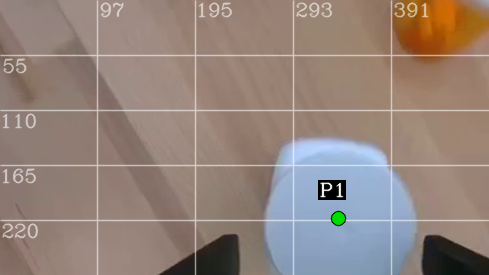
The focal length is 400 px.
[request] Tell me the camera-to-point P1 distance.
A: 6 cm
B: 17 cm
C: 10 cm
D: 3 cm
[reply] C
